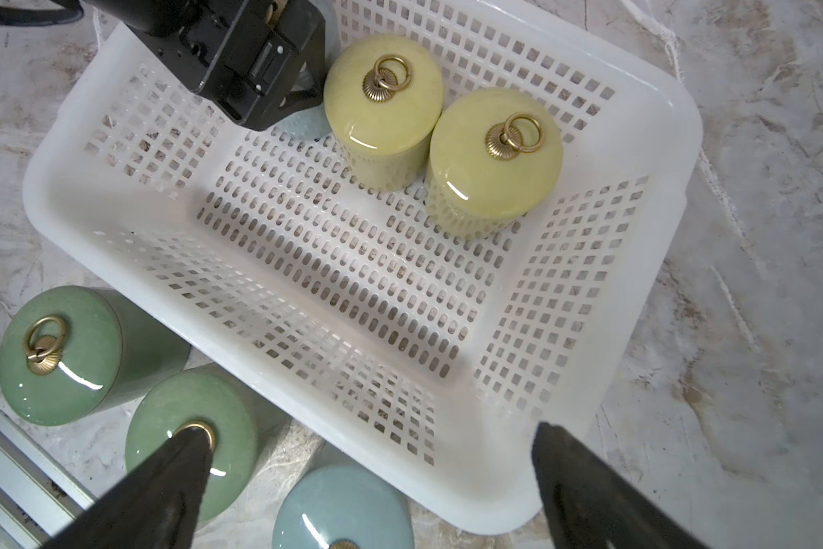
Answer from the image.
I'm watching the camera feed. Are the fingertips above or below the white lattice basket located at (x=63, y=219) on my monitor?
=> The fingertips appear below the white lattice basket located at (x=63, y=219) in the frame.
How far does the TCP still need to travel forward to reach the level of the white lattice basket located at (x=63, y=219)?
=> Roughly 12.7 cm.
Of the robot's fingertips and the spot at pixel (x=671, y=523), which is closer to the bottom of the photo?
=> The spot at pixel (x=671, y=523) is nearer the bottom of the photo than the robot's fingertips.
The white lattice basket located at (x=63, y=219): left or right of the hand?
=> Left, no doubt.
